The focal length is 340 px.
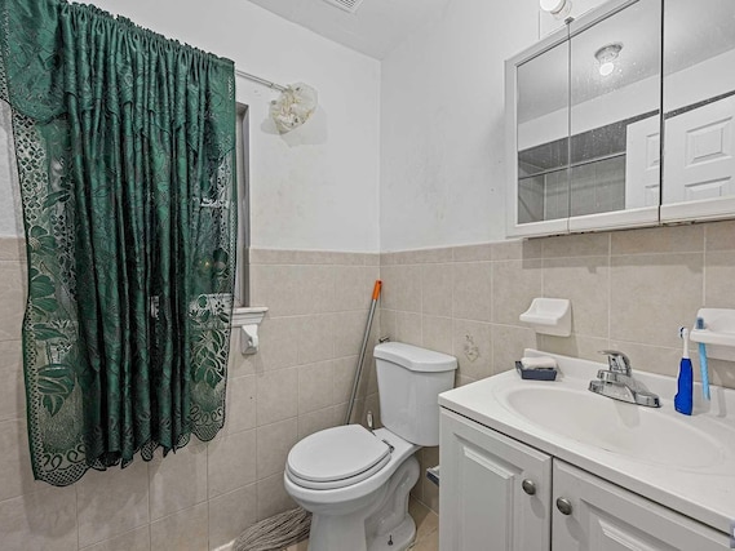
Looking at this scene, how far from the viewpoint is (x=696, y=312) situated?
83 centimetres

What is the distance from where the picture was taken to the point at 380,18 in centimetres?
162

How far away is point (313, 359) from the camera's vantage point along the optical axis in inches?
67.5

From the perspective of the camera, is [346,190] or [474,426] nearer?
[474,426]

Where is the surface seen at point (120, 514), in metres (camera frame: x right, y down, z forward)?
(-0.90, 0.88, 1.29)

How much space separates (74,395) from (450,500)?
124 centimetres

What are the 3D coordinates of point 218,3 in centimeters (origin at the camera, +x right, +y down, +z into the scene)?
(-62, -116, 146)

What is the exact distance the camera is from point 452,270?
59.1 inches

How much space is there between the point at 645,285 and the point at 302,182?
144 cm

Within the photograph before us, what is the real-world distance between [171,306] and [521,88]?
1.48 meters

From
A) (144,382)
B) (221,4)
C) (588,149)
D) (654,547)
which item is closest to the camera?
(654,547)

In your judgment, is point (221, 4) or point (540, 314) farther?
point (221, 4)

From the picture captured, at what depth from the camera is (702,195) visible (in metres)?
0.77

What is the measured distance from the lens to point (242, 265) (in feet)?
5.17

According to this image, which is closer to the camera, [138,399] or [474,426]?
[474,426]

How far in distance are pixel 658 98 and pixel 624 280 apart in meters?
0.50

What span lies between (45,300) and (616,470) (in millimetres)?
1570

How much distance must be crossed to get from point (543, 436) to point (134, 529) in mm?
1513

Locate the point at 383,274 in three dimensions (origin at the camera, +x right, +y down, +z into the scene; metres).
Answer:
(0.10, -0.01, 1.93)

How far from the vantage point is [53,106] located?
1104 millimetres

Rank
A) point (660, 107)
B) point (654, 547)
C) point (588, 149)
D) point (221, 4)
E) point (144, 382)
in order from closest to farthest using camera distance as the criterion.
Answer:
1. point (654, 547)
2. point (660, 107)
3. point (588, 149)
4. point (144, 382)
5. point (221, 4)

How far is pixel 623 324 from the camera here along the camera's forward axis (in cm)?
97

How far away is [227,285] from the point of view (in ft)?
4.56
